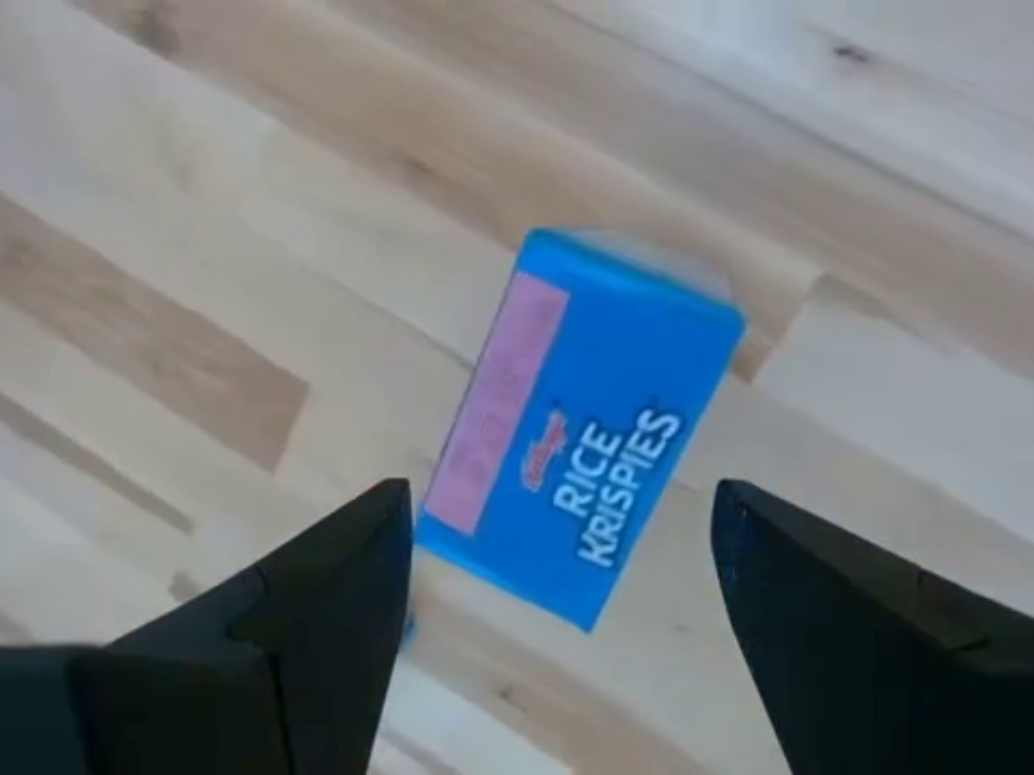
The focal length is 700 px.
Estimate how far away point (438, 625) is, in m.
0.293
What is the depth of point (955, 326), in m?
0.215
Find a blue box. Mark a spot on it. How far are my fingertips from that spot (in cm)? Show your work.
Where the fingertips would meet: pixel (566, 511), depth ~ 10.9 cm
Blue box: pixel (610, 345), depth ~ 12.5 cm
Ahead = object depth - fingertip depth = 12.5 - 10.9 = 1.6 cm
Right of the fingertips ~ 0.9 cm
Down from the fingertips ~ -2.7 cm
Straight-line distance = sqrt(ahead**2 + right**2 + down**2) = sqrt(1.6**2 + 0.9**2 + (-2.7)**2) = 3.3 cm
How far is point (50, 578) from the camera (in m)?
0.352
